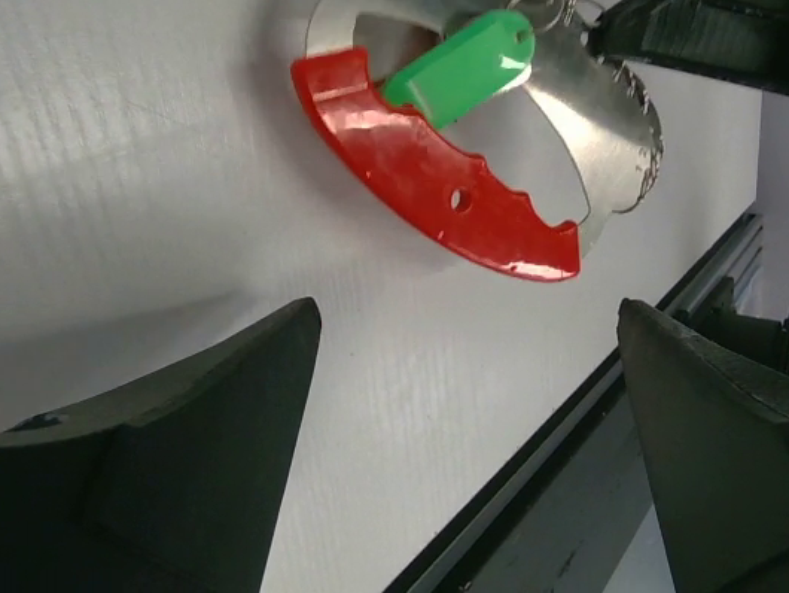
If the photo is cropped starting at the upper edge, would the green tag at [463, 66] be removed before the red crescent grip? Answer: yes
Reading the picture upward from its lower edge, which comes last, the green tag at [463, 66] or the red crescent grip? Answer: the green tag
